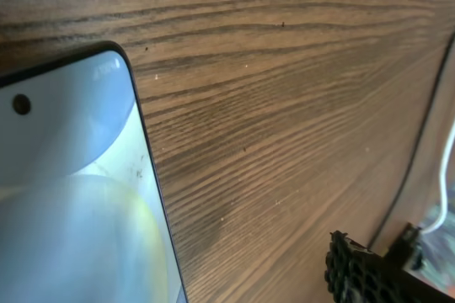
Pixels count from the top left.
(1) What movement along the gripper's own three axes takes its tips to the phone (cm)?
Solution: 4.4 cm to the left, then 1.5 cm up, then 1.2 cm back
